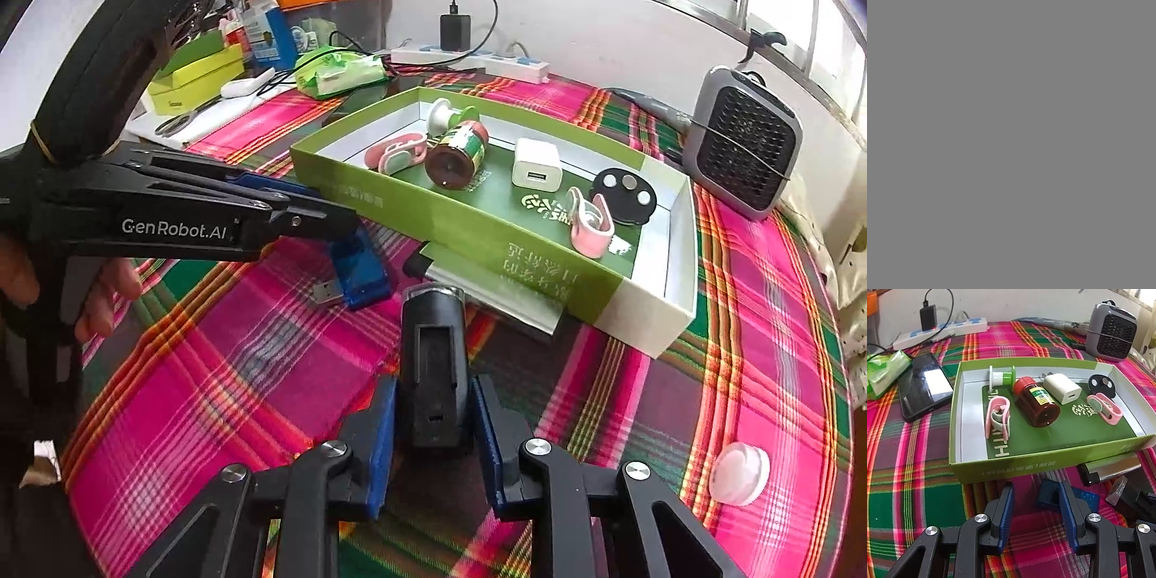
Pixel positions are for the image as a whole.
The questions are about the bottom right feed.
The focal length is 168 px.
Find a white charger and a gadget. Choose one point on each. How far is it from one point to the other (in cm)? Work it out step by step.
White charger: at (1062, 388), depth ≈ 19.2 cm
Gadget: at (1128, 500), depth ≈ 12.5 cm
Offset across the image ≈ 12.5 cm
Depth offset = 19.2 − 12.5 = 6.7 cm
Distance = √(offset across the image² + depth offset²) = √(12.5² + 6.7²) = 14.2 cm
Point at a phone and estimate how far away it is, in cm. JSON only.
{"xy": [924, 388], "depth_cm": 17.9}
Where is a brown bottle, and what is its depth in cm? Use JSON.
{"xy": [1036, 405], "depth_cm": 15.6}
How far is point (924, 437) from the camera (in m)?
0.15
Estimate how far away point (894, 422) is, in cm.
15.3
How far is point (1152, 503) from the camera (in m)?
0.12
